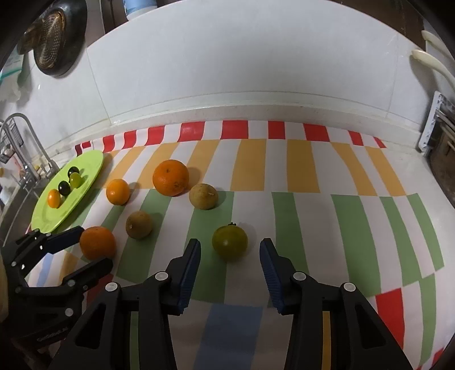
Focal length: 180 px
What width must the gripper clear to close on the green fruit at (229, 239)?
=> about 2.7 centimeters
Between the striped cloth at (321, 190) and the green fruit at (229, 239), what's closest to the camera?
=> the green fruit
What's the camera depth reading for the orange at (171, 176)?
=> about 17.4 centimeters
